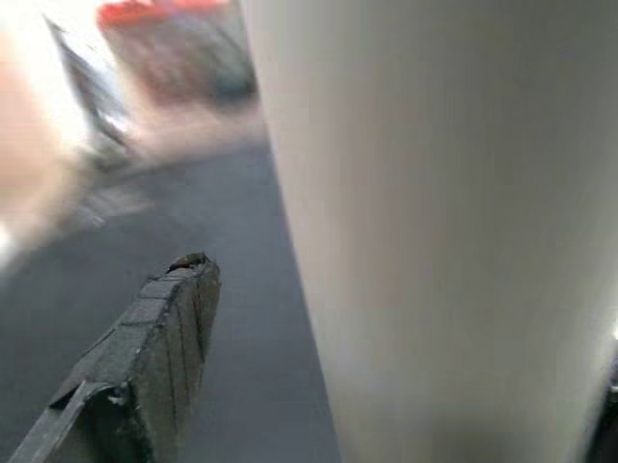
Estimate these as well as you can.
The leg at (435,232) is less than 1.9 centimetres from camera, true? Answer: No.
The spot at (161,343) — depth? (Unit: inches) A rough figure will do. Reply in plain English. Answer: Seen from the camera, the spot at (161,343) lies at a depth of 3 inches.
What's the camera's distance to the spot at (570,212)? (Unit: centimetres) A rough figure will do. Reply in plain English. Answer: Seen from the camera, the spot at (570,212) lies at a depth of 4 centimetres.
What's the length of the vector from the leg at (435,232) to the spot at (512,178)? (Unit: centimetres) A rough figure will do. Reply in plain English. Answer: The vector from the leg at (435,232) to the spot at (512,178) has a length of 1 centimetre.
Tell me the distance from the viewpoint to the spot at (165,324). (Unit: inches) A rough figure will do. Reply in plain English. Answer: Relative to the camera, the spot at (165,324) sits at a depth of 3 inches.
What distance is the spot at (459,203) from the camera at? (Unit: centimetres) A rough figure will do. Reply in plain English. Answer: In camera coordinates, the spot at (459,203) has a depth of 4 centimetres.
